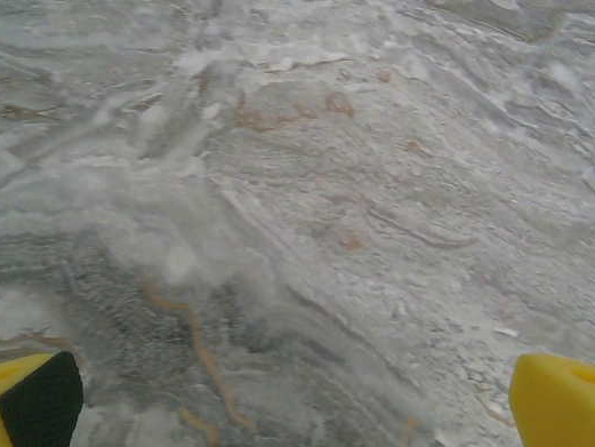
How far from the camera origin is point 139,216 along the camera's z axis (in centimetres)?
16.9

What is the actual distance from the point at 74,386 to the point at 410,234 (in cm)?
13.5

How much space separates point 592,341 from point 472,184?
3.04 inches

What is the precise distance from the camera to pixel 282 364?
5.96 inches

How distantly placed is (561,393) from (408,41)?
215 millimetres

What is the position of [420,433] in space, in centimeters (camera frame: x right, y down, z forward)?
(4.0, 6.8, 14.8)

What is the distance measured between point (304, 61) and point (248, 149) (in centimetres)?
6.5

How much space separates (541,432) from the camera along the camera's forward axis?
0.084m

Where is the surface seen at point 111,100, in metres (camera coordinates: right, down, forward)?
(-0.083, -0.055, 0.195)

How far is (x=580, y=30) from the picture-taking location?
0.927 feet

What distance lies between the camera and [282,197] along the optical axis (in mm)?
184

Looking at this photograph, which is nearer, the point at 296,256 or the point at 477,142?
the point at 296,256

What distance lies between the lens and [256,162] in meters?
0.191

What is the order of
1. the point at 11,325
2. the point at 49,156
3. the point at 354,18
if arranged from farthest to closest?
the point at 354,18
the point at 49,156
the point at 11,325

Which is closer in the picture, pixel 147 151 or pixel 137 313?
pixel 137 313

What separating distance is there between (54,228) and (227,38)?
0.421 feet

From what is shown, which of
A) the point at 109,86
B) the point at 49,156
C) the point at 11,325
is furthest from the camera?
the point at 109,86

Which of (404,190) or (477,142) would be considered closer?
(404,190)

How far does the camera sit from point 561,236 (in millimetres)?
198

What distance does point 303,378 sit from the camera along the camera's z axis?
0.493 feet

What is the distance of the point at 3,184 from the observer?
166 mm

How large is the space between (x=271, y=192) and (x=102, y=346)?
0.278 feet

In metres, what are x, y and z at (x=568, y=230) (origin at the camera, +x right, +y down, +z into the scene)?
(0.120, 0.003, 0.200)
